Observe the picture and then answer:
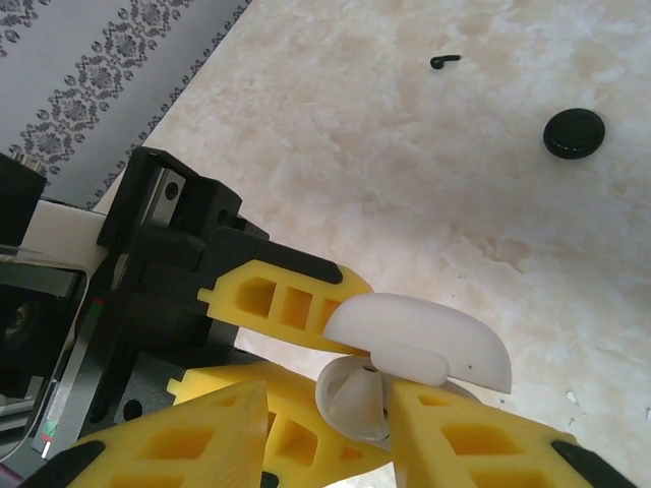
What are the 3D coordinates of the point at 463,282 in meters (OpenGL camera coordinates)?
(0.128, -0.031, -0.370)

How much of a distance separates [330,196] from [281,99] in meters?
0.172

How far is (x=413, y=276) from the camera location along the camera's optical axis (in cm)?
38.9

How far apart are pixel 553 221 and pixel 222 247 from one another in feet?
1.123

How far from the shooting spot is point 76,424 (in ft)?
0.356

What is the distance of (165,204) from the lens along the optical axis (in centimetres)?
12.9

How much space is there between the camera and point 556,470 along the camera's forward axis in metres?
0.056

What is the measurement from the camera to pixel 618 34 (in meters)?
0.395

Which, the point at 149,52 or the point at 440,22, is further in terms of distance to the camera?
the point at 149,52

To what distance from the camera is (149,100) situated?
64.6 centimetres

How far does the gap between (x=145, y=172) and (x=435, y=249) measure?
312 mm

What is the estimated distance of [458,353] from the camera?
0.086 m

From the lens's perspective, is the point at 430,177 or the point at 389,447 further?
the point at 430,177

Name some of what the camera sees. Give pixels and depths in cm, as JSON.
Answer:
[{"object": "earbud", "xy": [438, 63], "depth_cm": 45.2}, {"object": "lid", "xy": [417, 329], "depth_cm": 8.8}]

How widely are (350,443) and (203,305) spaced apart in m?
0.055

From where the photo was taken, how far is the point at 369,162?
1.473ft

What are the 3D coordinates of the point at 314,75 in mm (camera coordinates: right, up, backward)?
(-14, 226, -522)

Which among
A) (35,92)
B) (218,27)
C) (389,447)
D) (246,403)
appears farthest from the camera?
(218,27)
